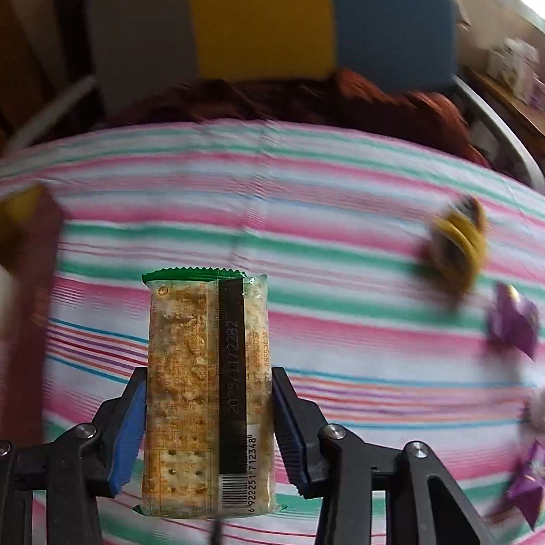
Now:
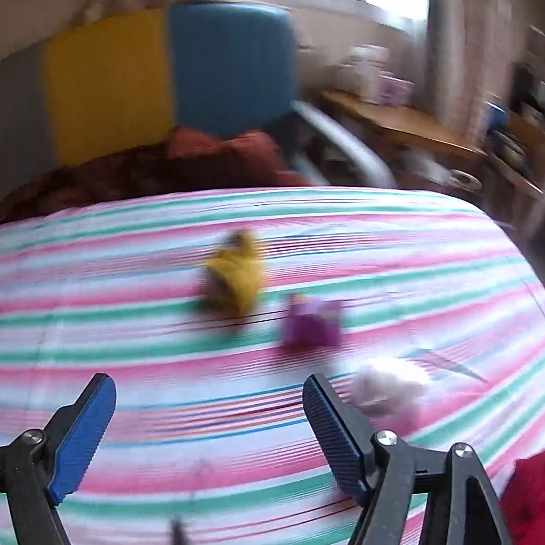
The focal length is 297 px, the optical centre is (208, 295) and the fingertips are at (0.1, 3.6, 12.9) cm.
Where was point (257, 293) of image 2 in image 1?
[477, 274]
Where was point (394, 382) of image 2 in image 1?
out of view
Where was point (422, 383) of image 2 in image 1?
out of view
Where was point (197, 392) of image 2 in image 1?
[417, 370]
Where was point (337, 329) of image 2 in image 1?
[535, 336]
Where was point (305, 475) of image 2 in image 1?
[484, 481]
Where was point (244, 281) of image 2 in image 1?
[473, 258]
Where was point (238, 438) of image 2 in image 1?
[444, 432]
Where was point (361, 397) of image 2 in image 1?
[541, 412]
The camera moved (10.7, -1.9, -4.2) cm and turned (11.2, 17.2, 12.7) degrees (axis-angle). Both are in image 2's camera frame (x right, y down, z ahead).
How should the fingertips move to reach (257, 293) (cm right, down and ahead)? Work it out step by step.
Same point in image 1: (477, 274)
Lens distortion: too large to triangulate
Depth ≈ 26.7 cm
Right of the camera = (x - centre x) · depth / focal length = (257 - 208) · 26.7 / 297 = 4.4 cm
Down from the camera = (y - centre y) · depth / focal length = (293 - 295) · 26.7 / 297 = -0.2 cm
Offset = (right, down, depth) - fingertips = (4.4, -0.2, 26.7) - (0.1, 3.6, 12.9) = (4.3, -3.8, 13.8) cm
Between the fingers? no
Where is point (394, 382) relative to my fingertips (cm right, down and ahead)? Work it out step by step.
Same point in image 1: out of view, so can't triangulate
Depth ≈ 18.2 cm
Right of the camera ≈ 13.8 cm
Down from the camera ≈ 6.5 cm
Offset = (right, down, depth) - fingertips = (13.8, 6.5, 18.2) - (0.1, 3.6, 12.9) = (13.7, 2.9, 5.3) cm
Between the fingers? no
